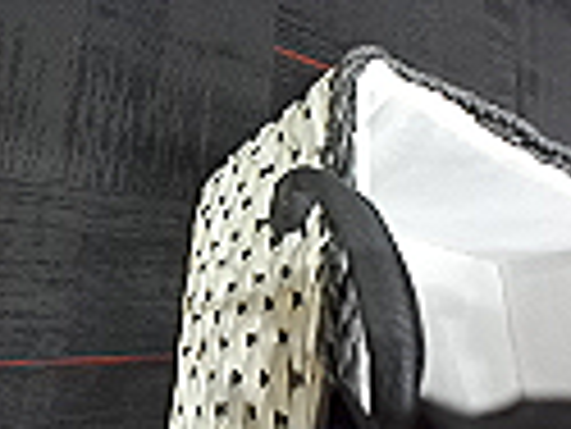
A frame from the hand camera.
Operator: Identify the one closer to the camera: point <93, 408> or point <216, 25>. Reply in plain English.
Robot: Out of point <93, 408> and point <216, 25>, closest to the camera is point <93, 408>.
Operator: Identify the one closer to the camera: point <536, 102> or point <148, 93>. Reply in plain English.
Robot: Out of point <536, 102> and point <148, 93>, closest to the camera is point <148, 93>.
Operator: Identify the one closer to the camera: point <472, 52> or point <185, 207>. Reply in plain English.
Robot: Out of point <472, 52> and point <185, 207>, closest to the camera is point <185, 207>.
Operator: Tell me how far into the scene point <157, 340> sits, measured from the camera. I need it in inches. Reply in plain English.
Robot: Point <157, 340> appears at a camera distance of 19.2 in.
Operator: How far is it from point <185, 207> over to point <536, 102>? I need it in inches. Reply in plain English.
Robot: The distance of point <185, 207> from point <536, 102> is about 36.3 in.
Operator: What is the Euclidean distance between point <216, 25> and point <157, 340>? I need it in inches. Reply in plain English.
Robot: Measured point to point, point <216, 25> and point <157, 340> are 16.8 in apart.
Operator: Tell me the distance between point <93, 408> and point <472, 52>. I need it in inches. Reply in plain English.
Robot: Between point <93, 408> and point <472, 52>, the distance is 37.1 in.
